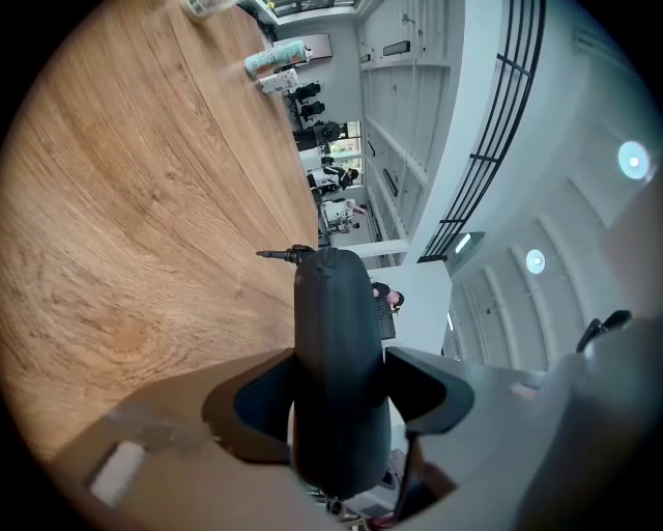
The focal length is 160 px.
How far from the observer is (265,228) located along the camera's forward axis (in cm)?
30.6

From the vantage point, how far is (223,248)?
7.23 inches

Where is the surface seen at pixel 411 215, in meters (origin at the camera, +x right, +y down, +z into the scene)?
(1.617, -1.153, 3.108)

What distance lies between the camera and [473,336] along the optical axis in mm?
3199

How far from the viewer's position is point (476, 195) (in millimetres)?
2222

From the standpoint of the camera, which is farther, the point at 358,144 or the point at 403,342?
the point at 358,144

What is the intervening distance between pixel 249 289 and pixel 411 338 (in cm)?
351.2

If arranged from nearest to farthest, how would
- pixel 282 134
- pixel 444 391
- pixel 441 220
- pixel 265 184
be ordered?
pixel 444 391 < pixel 265 184 < pixel 282 134 < pixel 441 220

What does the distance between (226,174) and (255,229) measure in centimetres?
10.8

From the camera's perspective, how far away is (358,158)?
4.675 m

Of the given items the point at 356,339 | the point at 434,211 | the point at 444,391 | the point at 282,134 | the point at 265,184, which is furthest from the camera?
the point at 434,211

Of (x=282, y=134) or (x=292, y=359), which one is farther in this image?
(x=282, y=134)

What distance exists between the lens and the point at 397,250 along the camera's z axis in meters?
3.362

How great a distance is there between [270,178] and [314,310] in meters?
0.384

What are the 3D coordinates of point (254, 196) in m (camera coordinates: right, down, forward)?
(-0.160, -0.140, 0.269)

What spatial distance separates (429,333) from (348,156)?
5685mm

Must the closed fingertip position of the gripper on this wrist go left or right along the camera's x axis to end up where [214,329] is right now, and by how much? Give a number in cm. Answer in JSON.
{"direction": "left", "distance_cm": 15.0}

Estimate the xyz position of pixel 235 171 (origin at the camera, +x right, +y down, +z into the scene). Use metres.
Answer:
(-0.169, -0.162, 0.211)

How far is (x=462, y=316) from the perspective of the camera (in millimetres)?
3629

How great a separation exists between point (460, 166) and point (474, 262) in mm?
2781

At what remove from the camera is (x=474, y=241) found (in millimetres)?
3261

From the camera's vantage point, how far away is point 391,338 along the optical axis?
2949 millimetres

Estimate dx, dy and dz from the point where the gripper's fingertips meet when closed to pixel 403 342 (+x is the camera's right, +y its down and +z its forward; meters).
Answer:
(1.364, 1.481, 2.810)

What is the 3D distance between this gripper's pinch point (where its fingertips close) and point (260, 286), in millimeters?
212

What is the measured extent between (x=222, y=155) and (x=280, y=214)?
8.49 inches

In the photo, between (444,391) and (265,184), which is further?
(265,184)

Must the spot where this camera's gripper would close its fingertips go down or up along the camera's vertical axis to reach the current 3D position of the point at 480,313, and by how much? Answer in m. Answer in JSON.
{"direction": "down", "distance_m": 1.139}
